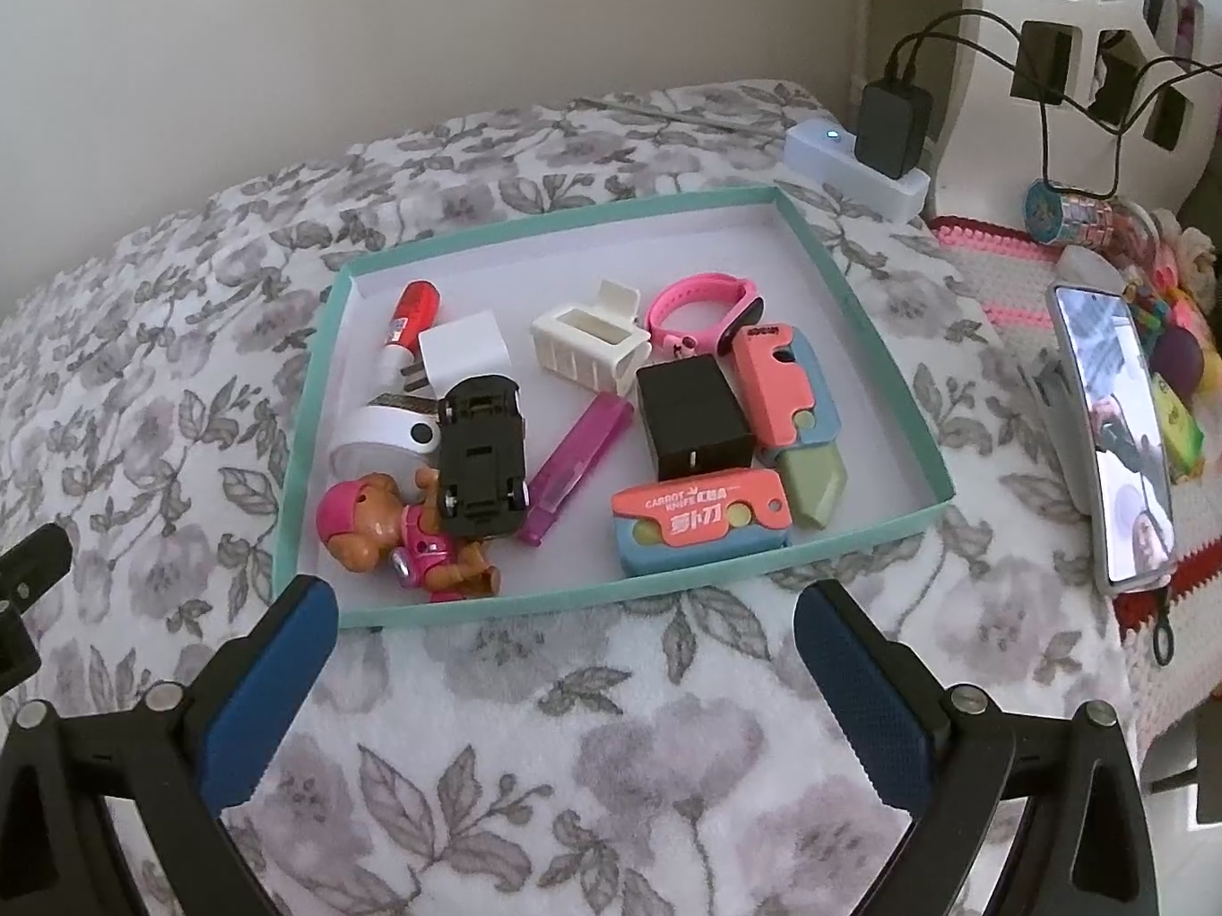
<question>How broad is the black toy car (m)?</question>
<answer>0.035 m</answer>
